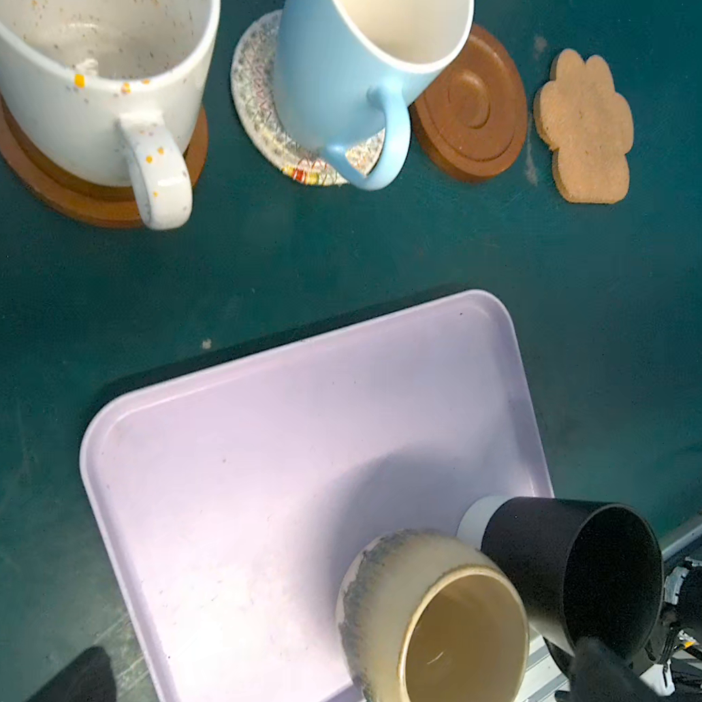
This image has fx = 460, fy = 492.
left or right from the jaws to the yellow mug: right
the tray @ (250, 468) side-to-side offset from the jaws: 5.2 cm left
tool tip to the black cup: 20.9 cm
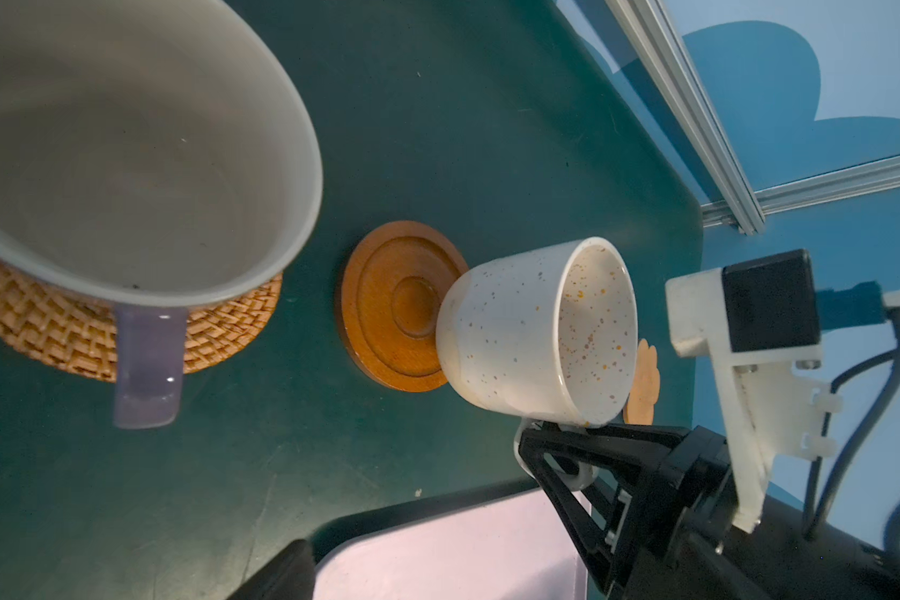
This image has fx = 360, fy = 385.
left or right from the jaws to the cream-white mug @ (155, 162): left
the brown wooden disc @ (405, 263) side-to-side offset from the jaws: 5.6 cm left
